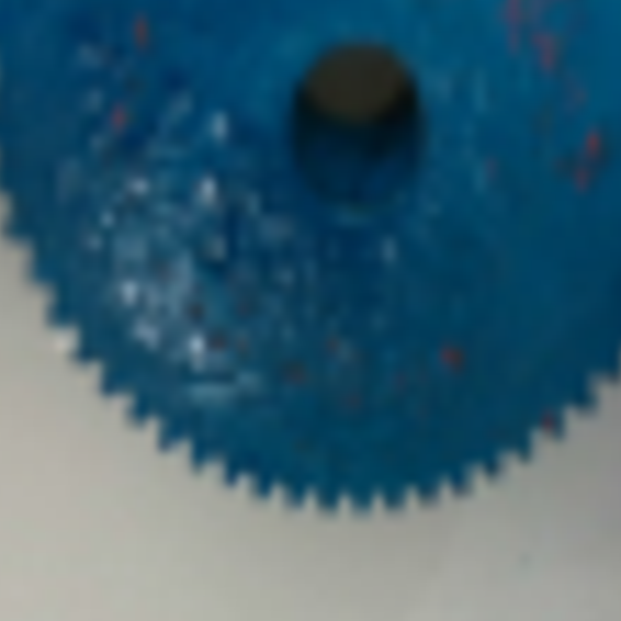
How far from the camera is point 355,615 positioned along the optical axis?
368mm

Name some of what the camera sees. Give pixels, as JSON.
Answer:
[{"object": "blue gear", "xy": [333, 141]}]

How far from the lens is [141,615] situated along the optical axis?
1.276 ft

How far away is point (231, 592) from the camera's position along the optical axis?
37.4 centimetres

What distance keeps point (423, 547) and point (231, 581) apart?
89 millimetres

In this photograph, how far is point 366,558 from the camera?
35.6 centimetres

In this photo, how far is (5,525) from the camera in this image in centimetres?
38.5

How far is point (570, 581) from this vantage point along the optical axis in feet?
1.149

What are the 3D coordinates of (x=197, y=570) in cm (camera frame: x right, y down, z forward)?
(-5.1, 11.8, 37.3)

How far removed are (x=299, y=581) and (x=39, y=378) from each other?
14.4cm

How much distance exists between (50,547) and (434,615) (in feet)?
0.593

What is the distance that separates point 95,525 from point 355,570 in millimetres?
119

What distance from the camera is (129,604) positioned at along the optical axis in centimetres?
38.8

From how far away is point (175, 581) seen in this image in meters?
0.377

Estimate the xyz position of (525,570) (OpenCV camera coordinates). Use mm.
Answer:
(92, 113, 351)
